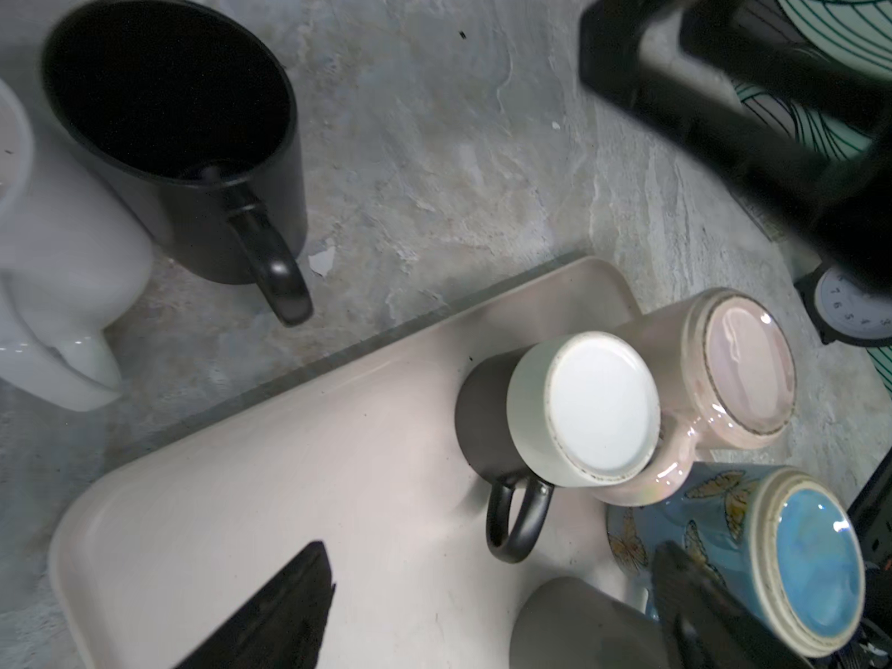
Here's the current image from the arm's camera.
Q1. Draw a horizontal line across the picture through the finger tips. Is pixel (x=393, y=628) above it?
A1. no

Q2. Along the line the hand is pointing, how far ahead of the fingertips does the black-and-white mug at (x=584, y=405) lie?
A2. 8.3 cm

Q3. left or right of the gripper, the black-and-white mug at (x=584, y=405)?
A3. right

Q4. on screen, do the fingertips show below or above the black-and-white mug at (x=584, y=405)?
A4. below

